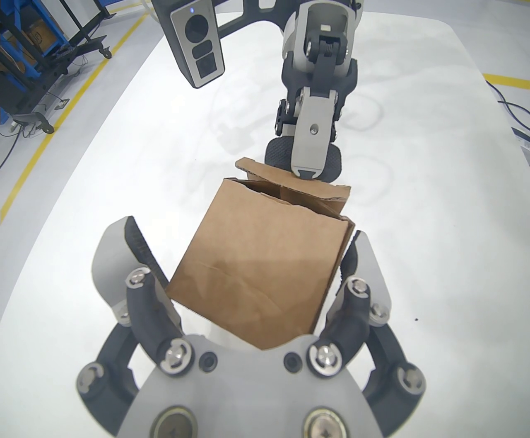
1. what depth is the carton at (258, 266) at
4.2 inches.
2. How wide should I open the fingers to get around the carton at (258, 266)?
3.2 inches.
